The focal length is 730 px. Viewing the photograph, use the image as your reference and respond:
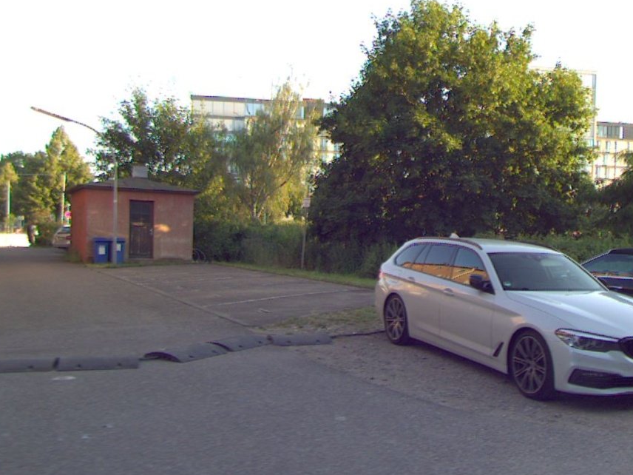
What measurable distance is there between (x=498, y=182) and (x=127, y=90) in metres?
18.9

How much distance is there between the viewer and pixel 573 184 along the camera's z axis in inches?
1096

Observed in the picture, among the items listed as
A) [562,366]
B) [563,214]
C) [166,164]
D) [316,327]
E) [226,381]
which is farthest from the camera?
[166,164]

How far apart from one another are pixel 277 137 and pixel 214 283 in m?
32.5

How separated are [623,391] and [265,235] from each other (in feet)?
107

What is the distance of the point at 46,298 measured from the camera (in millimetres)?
14659

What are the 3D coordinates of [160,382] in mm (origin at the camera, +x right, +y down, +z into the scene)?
(-1470, 1331, 7145)

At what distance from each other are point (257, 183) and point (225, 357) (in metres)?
37.0

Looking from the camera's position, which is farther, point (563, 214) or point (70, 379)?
point (563, 214)

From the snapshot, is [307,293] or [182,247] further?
[182,247]

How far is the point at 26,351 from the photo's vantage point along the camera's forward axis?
342 inches

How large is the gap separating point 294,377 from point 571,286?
10.3 feet

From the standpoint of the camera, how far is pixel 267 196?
168 ft

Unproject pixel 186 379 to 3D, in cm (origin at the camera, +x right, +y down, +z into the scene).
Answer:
(-126, 135, 732)

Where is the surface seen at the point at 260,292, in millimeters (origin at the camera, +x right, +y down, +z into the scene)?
(-1126, 1107, 15430)

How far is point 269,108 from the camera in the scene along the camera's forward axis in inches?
1902

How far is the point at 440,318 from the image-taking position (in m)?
8.62

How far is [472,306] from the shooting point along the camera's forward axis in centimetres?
797

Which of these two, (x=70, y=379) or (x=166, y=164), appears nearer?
(x=70, y=379)

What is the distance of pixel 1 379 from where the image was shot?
7.26 metres

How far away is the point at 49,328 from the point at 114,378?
3671 millimetres

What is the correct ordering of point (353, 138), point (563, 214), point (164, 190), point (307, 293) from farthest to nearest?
point (164, 190) → point (353, 138) → point (563, 214) → point (307, 293)

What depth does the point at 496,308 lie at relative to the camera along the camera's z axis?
297 inches
